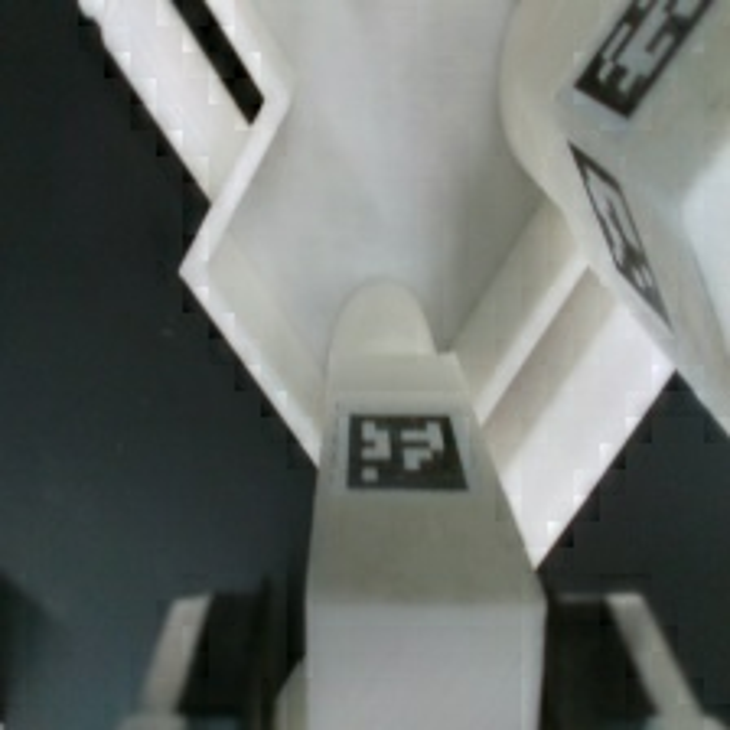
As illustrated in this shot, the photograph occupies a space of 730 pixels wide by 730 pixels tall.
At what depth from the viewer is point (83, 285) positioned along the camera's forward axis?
14.7 centimetres

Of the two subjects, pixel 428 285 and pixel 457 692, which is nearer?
pixel 457 692

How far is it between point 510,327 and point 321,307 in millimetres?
55

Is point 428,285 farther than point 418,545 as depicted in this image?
Yes

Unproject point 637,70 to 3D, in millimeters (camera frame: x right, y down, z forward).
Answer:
(44, -27, 85)

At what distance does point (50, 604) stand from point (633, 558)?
0.200 metres

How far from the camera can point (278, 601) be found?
176 mm

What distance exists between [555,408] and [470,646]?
0.085 metres

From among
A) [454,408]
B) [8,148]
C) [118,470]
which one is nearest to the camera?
[454,408]

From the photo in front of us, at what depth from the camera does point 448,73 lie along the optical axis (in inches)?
5.58

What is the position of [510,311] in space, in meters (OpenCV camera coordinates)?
(0.039, -0.008, 0.143)

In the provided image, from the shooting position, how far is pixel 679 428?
0.175 metres

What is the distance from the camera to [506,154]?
0.486 ft

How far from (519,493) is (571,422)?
17 mm

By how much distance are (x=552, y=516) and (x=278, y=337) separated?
0.262 ft

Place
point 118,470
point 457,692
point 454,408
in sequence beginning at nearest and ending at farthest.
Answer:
point 457,692, point 454,408, point 118,470

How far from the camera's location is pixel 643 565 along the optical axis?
18.6 cm

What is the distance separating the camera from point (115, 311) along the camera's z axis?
0.149m

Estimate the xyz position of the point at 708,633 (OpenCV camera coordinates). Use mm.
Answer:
(129, 59, 196)

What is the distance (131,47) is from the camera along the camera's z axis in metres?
0.122

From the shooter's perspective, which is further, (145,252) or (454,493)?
(145,252)

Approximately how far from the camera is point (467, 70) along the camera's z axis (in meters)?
0.142
